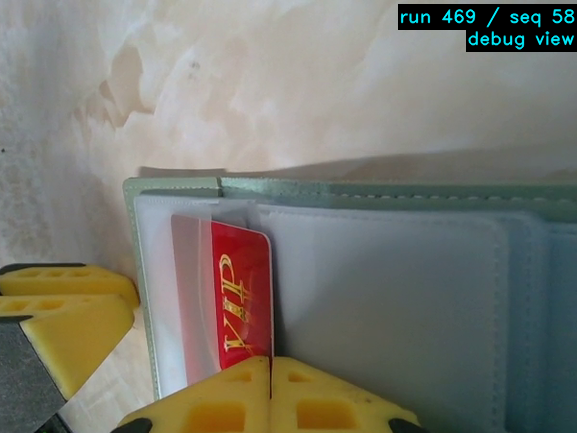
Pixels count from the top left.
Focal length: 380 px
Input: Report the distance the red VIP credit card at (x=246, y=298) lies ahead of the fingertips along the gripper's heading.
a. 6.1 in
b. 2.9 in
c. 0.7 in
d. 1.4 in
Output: c. 0.7 in
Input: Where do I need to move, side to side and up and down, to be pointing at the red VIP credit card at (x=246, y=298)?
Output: 0.3 in left / 0.5 in up
